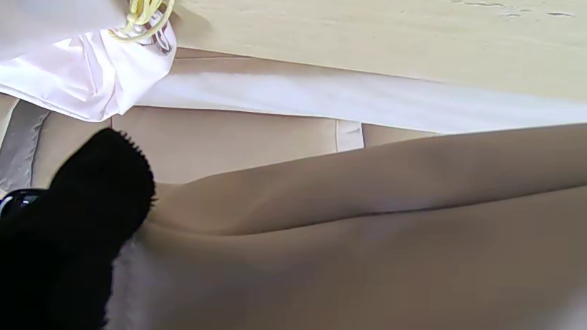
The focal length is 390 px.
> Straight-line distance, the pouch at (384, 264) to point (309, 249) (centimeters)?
About 1.7 centimeters apart.
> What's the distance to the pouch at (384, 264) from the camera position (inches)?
Close to 3.5 inches.
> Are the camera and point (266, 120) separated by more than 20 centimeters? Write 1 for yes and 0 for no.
1
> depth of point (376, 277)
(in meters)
0.088 meters from the camera.
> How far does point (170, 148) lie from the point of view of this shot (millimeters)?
589 millimeters, roughly.
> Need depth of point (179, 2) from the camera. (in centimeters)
It's 40.0 centimeters away.
